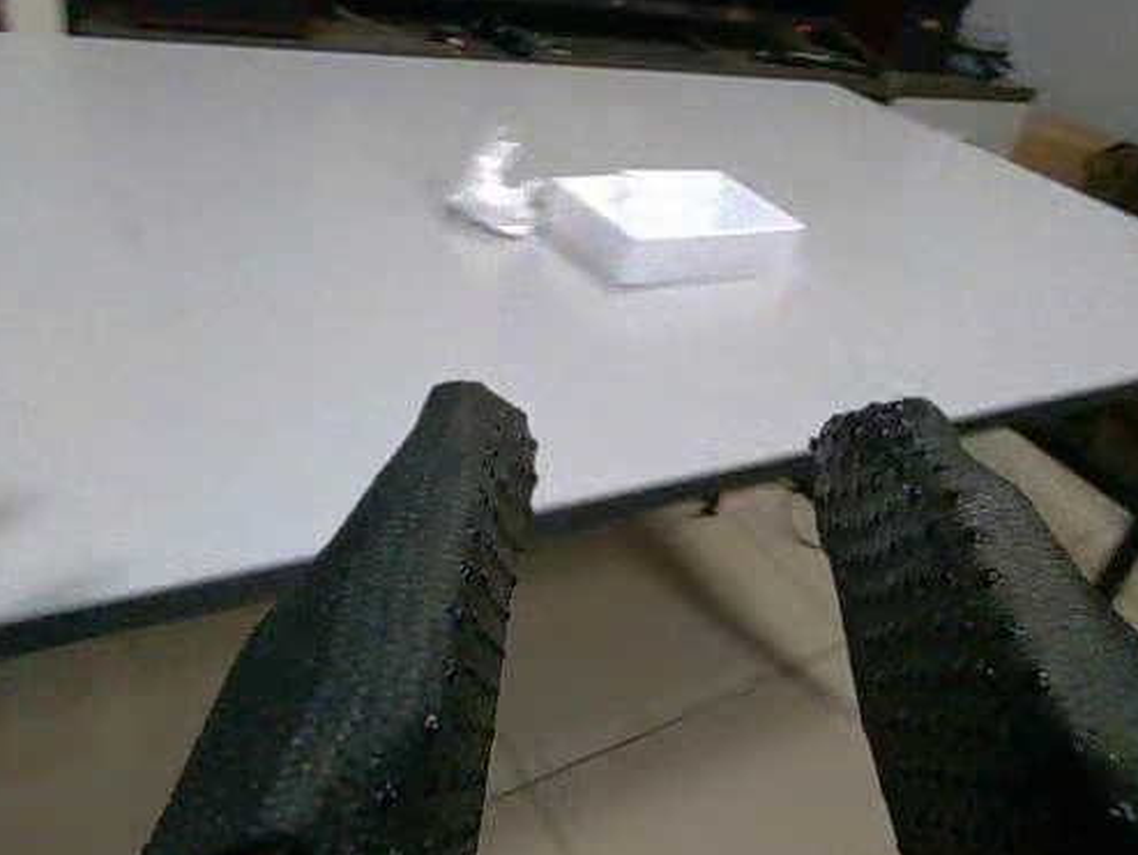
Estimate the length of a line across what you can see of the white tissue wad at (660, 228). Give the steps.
True size ≈ 17.1 cm
Edges: (542, 228), (802, 228)
Size in pixels = 802 - 542 = 260 px
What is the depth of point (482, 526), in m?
0.075
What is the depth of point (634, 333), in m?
0.498
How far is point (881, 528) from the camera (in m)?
0.086
